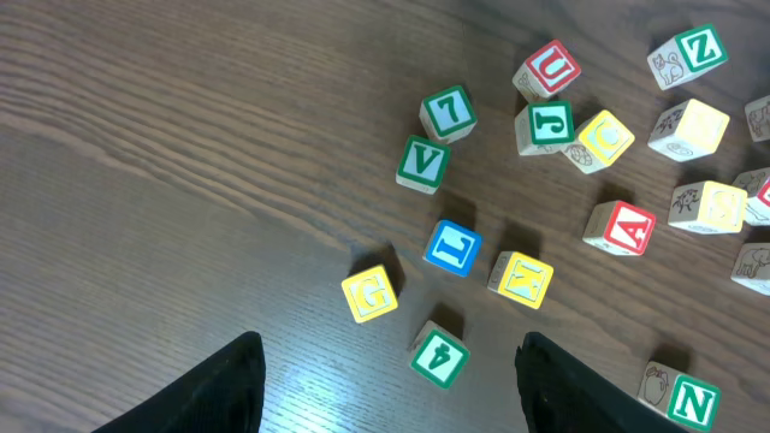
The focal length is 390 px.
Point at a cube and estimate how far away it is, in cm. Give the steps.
Location: (693, 53)
Edges: (676, 35), (697, 77)
Apparent span = sqrt((697 - 676)^2 + (77 - 35)^2) = 47 px
Real span ≈ 3.3 cm
Depth = focal length * real span / apparent span = 390 * 3.3 / 47 = 27.4 cm
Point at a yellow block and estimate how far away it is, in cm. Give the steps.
Location: (369, 295)
Edges: (361, 272), (378, 315)
Apparent span = sqrt((378 - 361)^2 + (315 - 272)^2) = 46 px
Real span ≈ 3.1 cm
Depth = focal length * real span / apparent span = 390 * 3.1 / 46 = 26.3 cm
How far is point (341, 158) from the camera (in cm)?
29.8
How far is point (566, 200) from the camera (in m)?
0.294
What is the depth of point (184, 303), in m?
0.289
